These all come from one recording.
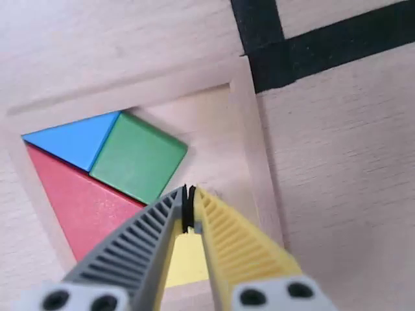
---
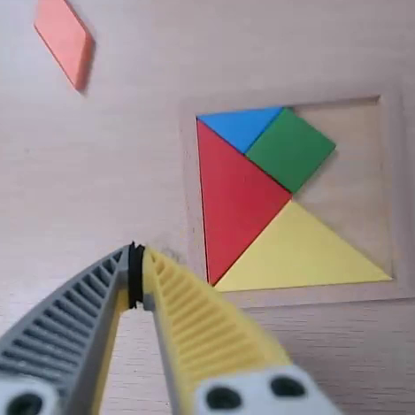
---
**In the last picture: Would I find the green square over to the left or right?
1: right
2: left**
1

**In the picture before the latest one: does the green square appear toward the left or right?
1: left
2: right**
1

